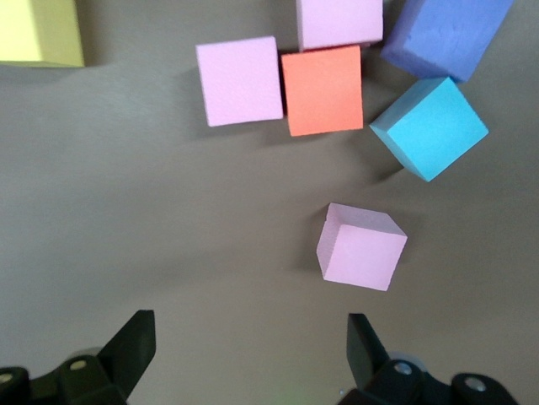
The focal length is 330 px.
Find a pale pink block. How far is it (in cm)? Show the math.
Location: (328, 23)
Edge pixels: (298, 25), (382, 25)
Size in pixels = 382 − 298 = 84 px
Physical size ≈ 6.2 cm
Depth = focal length × physical size ÷ size in pixels = 330 × 6.2 ÷ 84 = 24.4 cm
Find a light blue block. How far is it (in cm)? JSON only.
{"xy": [431, 126], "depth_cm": 26.2}
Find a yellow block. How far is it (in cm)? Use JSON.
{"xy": [40, 37], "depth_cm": 25.5}
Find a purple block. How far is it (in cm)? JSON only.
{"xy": [440, 38], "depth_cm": 24.1}
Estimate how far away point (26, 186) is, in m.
0.350
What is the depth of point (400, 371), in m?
0.103
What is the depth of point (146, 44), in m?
0.302
